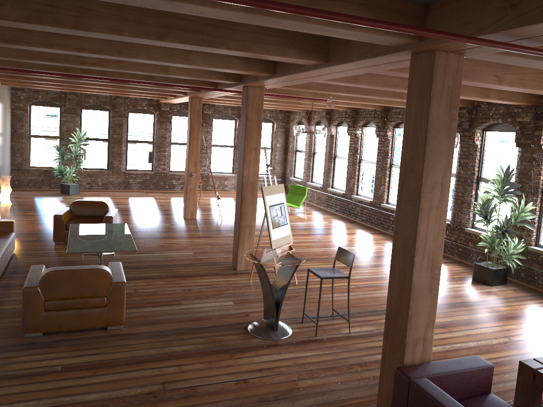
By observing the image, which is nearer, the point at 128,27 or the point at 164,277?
the point at 128,27

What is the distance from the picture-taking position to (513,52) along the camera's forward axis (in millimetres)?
3829

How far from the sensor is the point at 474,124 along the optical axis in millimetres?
9319

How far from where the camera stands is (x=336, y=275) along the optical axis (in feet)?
18.5

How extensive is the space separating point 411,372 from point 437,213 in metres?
1.26

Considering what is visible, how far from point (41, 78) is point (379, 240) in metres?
8.50

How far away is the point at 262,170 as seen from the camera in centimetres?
1798

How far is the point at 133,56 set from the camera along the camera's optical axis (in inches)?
217

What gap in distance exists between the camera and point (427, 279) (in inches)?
149

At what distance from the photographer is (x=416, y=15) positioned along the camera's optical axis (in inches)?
136

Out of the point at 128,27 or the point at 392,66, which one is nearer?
the point at 128,27

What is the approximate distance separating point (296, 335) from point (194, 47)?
3.45 meters

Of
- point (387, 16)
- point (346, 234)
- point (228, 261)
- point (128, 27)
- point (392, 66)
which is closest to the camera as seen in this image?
point (387, 16)

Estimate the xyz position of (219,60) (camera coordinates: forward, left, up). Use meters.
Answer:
(5.90, 0.65, 1.53)

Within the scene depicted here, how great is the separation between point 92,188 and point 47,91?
11.0 feet

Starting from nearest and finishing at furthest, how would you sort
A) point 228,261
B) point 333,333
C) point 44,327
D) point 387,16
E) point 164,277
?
point 387,16 → point 44,327 → point 333,333 → point 164,277 → point 228,261

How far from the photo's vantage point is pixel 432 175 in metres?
3.68

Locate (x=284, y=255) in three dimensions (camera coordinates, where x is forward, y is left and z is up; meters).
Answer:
(5.62, -0.16, -0.88)

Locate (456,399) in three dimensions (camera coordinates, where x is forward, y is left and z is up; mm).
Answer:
(3769, -1487, -1751)

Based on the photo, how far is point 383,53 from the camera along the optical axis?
3.95m

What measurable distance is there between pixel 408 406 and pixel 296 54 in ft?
10.8

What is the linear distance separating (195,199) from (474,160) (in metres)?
6.61

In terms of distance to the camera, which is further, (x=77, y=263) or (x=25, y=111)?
(x=25, y=111)
